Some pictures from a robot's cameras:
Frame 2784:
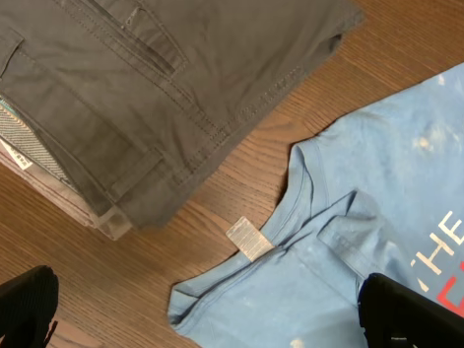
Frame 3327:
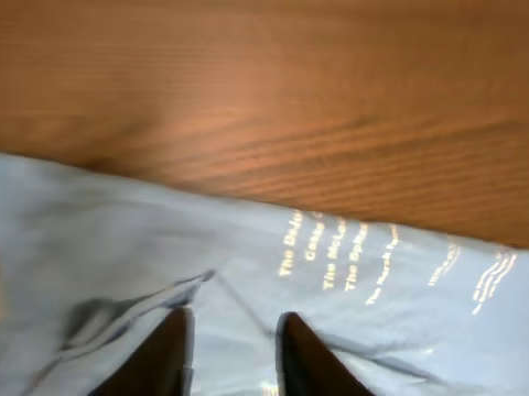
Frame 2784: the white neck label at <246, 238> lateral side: Right.
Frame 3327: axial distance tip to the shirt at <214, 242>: 6.8 inches.
